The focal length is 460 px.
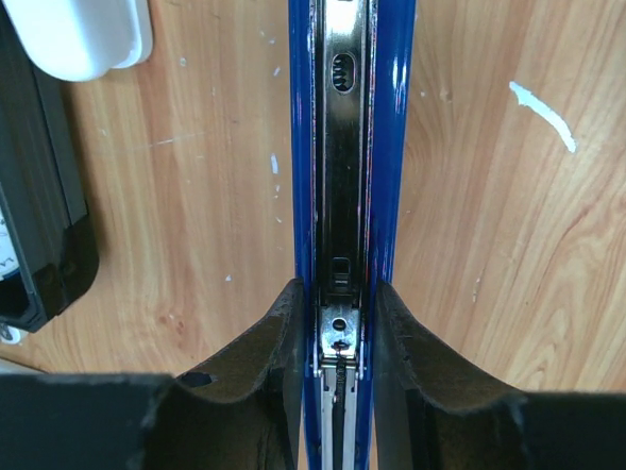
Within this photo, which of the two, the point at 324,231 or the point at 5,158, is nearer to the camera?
the point at 324,231

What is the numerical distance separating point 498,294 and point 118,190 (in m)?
0.18

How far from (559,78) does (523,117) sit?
0.02m

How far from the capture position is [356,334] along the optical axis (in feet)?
0.45

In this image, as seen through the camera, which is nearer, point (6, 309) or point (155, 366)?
point (6, 309)

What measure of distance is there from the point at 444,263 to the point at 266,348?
0.403ft

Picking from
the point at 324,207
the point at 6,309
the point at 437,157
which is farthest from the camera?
the point at 6,309

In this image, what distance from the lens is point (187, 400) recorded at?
0.04 metres

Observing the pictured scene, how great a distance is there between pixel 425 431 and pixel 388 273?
0.264 ft

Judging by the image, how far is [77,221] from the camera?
22.3 cm

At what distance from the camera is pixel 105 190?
0.761ft

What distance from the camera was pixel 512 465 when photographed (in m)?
0.04

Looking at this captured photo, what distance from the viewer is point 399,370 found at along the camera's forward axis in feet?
0.28

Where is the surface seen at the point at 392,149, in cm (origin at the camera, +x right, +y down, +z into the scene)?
(2.2, -2.4, 12.5)

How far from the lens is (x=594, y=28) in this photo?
0.450ft

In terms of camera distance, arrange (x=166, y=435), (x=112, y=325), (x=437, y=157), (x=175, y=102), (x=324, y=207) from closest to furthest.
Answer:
(x=166, y=435) → (x=324, y=207) → (x=437, y=157) → (x=175, y=102) → (x=112, y=325)

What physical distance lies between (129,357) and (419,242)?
7.92 inches

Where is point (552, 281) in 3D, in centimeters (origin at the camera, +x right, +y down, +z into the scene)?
(9.8, 1.9, 18.2)

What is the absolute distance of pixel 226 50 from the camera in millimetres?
179

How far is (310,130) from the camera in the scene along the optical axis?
0.386 ft

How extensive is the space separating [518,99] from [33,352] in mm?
333

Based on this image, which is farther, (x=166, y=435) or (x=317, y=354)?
(x=317, y=354)

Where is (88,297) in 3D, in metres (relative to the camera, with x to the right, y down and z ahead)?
(-0.130, 0.036, 0.276)
